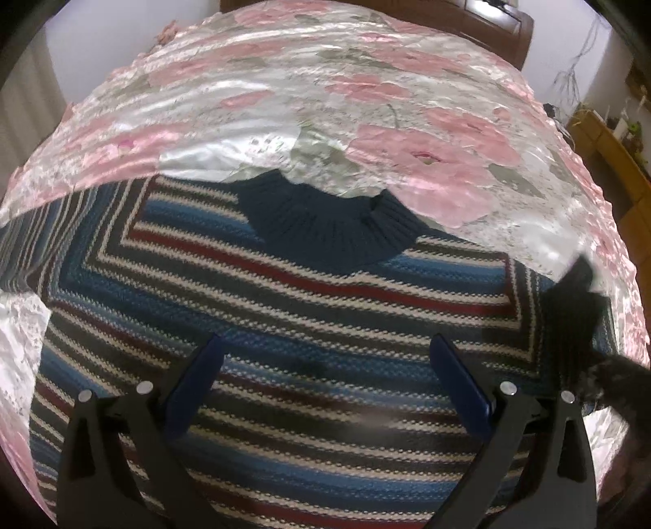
dist the spot at [511, 171] to the spot at [275, 401] (cm): 47.6
estimated depth of the spot at [453, 265] (cm): 22.5
sensor-to-spot at [275, 401] distance (cm): 16.1
camera depth of the spot at [490, 104] (cm): 45.8
camera range to the spot at [333, 340] (cm): 19.1
